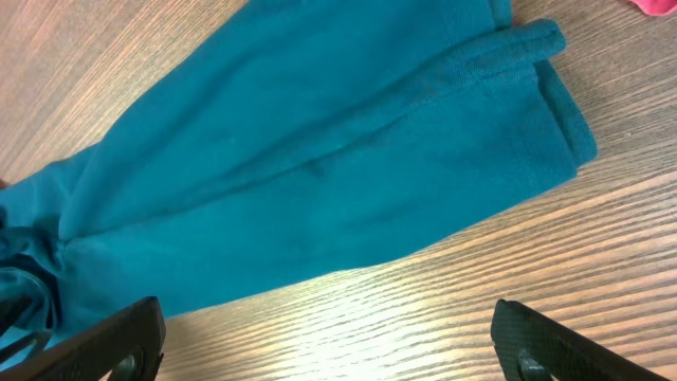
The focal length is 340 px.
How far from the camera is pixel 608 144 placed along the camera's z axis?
18.2cm

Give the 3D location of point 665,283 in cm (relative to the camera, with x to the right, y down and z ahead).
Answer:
(18.1, 5.1, 18.6)

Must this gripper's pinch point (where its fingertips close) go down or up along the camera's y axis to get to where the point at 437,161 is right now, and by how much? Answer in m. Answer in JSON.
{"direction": "up", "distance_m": 0.052}

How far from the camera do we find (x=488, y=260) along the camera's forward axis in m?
0.22

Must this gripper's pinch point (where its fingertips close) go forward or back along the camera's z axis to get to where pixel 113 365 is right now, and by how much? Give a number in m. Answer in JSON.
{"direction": "back", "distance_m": 0.022}

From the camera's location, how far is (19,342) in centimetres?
38.3

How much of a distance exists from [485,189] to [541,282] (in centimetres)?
6.8

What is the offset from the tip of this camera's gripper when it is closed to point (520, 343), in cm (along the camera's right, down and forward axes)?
(4.5, 0.2, -1.3)

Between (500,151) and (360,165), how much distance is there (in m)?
0.09

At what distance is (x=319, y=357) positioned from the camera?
0.29 m

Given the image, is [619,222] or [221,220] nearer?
[619,222]

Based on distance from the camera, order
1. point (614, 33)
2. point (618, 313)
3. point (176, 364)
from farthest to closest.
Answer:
point (176, 364) → point (618, 313) → point (614, 33)

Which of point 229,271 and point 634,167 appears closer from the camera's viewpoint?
point 634,167

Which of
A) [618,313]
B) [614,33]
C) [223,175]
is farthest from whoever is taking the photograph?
[223,175]

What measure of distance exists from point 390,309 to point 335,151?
123 millimetres

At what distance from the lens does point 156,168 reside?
0.985ft

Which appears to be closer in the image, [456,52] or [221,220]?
[456,52]

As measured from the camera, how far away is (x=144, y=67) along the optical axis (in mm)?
291

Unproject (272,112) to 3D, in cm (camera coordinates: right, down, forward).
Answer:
(-4.6, -5.6, 24.9)

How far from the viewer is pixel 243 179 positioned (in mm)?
271

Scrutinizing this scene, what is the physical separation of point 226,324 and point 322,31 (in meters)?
0.27

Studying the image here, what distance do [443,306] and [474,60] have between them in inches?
6.29

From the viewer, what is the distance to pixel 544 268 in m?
0.21

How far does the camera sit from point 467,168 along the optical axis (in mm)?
206

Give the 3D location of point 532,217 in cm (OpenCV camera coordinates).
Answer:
(11.8, 1.7, 20.4)

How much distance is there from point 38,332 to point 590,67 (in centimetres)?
57.3

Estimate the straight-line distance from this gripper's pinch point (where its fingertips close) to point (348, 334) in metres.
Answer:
0.20
